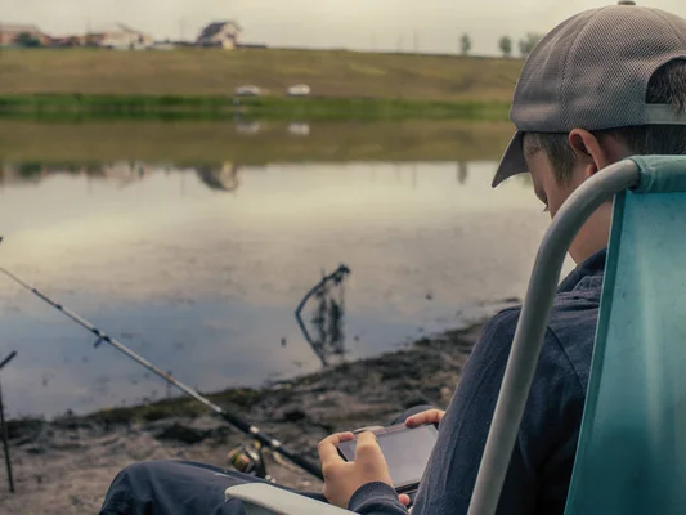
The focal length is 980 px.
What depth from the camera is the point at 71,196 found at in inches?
1059

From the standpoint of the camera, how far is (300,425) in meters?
5.92

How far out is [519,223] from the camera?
2011cm

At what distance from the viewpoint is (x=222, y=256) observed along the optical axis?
51.8ft

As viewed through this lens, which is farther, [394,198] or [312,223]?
[394,198]

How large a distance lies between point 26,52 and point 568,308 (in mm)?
71603

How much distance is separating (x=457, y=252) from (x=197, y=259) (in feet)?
13.8

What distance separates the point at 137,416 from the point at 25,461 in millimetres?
1155

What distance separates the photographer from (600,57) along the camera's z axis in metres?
1.18

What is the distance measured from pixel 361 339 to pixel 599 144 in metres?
8.33

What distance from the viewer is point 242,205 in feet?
81.5

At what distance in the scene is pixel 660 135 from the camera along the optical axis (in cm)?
117

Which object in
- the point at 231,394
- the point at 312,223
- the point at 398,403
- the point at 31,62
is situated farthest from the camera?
the point at 31,62

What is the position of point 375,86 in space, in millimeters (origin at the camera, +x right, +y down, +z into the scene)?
(2308, -12227, 69928)

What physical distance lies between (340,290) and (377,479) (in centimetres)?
965

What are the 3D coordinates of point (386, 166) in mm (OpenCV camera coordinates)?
(1753, -3634, 39055)

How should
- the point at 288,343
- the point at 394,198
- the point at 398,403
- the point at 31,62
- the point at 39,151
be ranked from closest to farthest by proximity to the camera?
the point at 398,403 → the point at 288,343 → the point at 394,198 → the point at 39,151 → the point at 31,62

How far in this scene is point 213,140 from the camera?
60.0 metres

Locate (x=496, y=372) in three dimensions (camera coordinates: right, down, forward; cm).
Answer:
(16, 12, 104)

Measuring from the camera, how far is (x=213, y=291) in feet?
41.0

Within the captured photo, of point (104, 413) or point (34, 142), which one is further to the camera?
point (34, 142)

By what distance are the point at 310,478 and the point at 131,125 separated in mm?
76260
